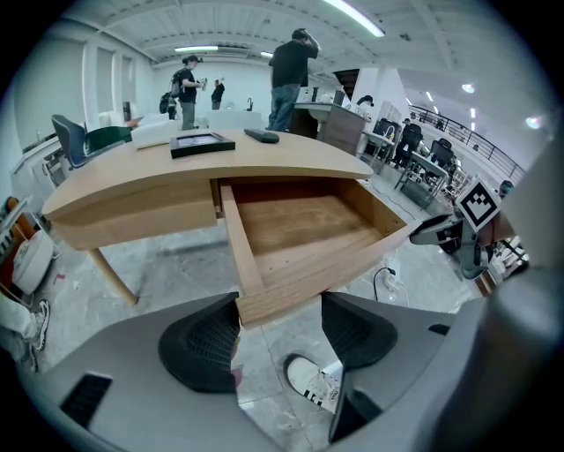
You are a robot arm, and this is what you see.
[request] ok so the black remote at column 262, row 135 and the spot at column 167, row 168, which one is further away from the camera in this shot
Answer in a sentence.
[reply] Between the black remote at column 262, row 135 and the spot at column 167, row 168, the greater distance from the camera belongs to the black remote at column 262, row 135.
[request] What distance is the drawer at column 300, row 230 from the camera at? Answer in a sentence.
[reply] Measured from the camera, the drawer at column 300, row 230 is 0.181 metres away.
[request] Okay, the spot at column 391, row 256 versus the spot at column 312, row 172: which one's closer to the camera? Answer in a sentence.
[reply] The spot at column 391, row 256 and the spot at column 312, row 172 differ in depth, and the closer of them is the spot at column 312, row 172.
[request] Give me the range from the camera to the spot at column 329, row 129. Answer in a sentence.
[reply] From where the picture was taken, the spot at column 329, row 129 is about 0.987 metres away.
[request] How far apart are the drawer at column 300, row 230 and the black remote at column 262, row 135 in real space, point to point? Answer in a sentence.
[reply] The distance from the drawer at column 300, row 230 to the black remote at column 262, row 135 is 0.263 metres.
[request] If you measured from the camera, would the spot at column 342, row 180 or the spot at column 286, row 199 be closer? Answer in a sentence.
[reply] Looking at the spot at column 342, row 180 and the spot at column 286, row 199, the camera sits closer to the spot at column 286, row 199.
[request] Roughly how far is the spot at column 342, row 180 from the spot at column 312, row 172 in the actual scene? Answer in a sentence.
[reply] From the spot at column 342, row 180 to the spot at column 312, row 172 it is 0.123 metres.
